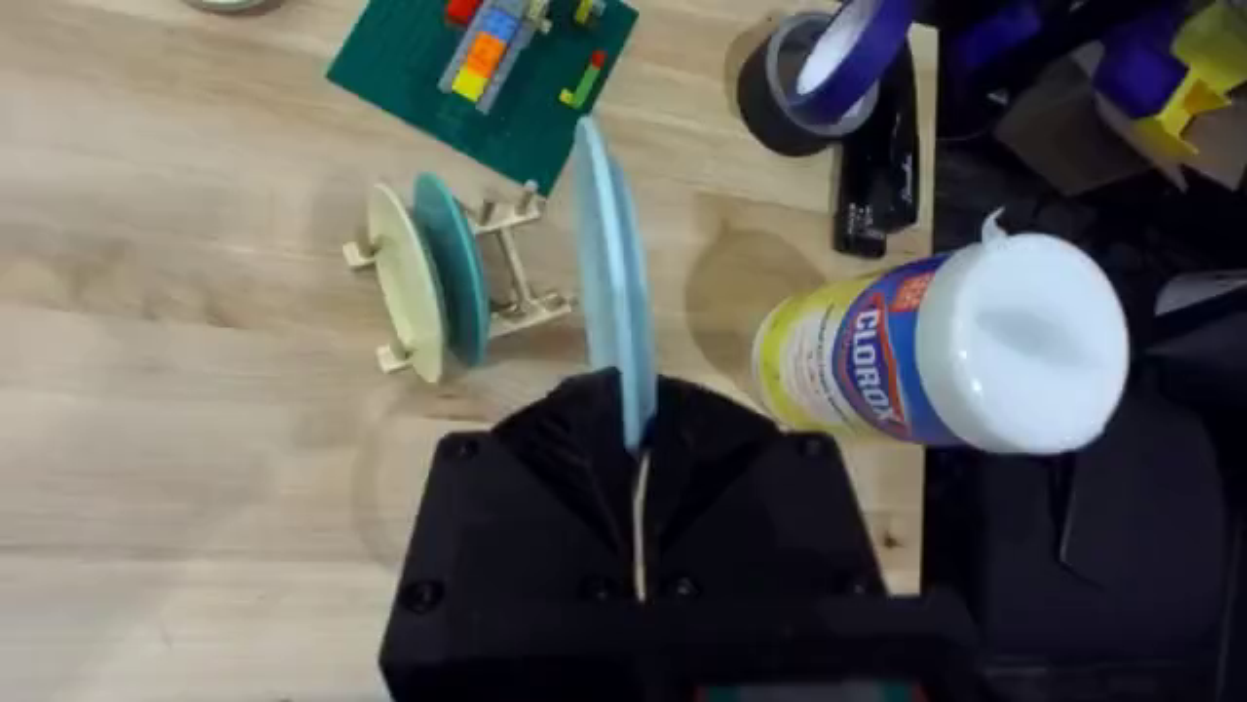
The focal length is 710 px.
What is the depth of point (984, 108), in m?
1.587
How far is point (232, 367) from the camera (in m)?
0.432
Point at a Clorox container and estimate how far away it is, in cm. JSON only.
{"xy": [959, 350], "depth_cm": 33.7}
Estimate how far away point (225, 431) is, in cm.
42.8
